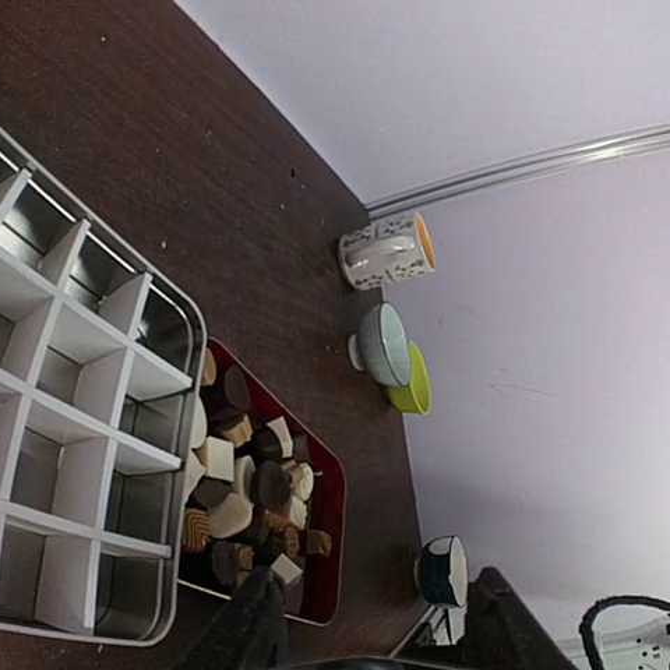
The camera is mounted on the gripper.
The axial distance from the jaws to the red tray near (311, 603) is 18.6 cm.
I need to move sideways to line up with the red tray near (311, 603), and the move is 5.5 cm left.
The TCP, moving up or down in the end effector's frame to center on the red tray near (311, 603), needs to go 27.7 cm down.
